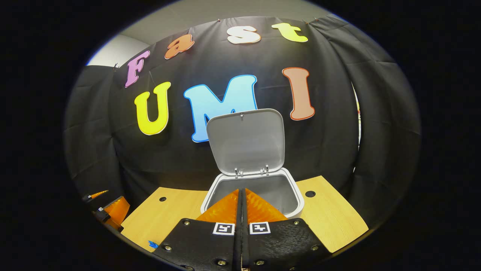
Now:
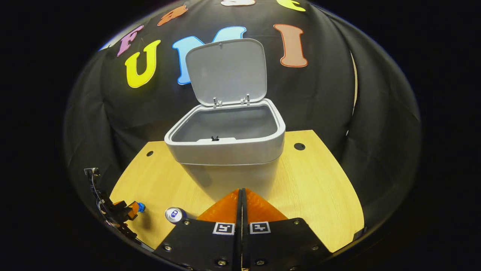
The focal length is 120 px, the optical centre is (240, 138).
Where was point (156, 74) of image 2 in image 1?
[169, 125]
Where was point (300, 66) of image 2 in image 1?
[308, 117]
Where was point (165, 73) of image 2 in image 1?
[178, 125]
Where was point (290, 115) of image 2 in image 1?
[300, 166]
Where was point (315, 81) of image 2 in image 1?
[322, 129]
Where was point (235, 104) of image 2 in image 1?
[255, 174]
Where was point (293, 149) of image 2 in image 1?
[305, 197]
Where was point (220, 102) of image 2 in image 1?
[241, 172]
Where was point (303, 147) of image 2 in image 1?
[313, 194]
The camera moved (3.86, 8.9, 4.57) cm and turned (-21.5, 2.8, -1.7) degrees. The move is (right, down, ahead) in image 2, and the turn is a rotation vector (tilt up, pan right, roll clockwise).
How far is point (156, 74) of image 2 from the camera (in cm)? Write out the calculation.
Match in image 1: (169, 125)
Lens distortion: too large to triangulate
Depth ≈ 40.9 cm
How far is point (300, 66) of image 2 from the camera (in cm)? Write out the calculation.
Match in image 1: (308, 117)
Lens distortion: too large to triangulate
Depth ≈ 41.7 cm
